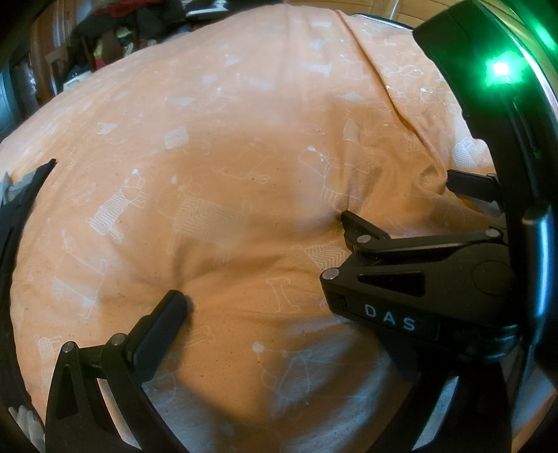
Operator: Tell me the distance from the viewpoint to pixel (251, 151). Report lengths in mm. Return JSON.
Robot: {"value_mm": 135}
Operator: Is pixel (115, 201) farther from the camera than the orange bed cover located at (216, 146), or is it the other way around? Return JSON.
Robot: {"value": "orange bed cover located at (216, 146)"}
Operator: Which is the more distant of pixel (100, 163) and pixel (317, 70)? Return JSON.
Robot: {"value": "pixel (317, 70)"}
